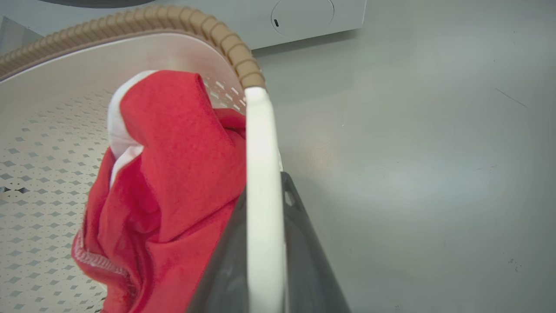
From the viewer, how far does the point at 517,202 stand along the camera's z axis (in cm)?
22.2
